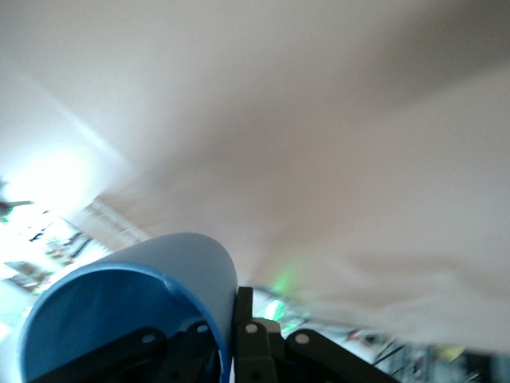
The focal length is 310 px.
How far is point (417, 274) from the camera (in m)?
0.573
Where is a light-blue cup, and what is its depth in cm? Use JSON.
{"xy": [172, 281], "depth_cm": 10.8}
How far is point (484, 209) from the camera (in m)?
0.404
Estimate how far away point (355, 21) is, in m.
0.301
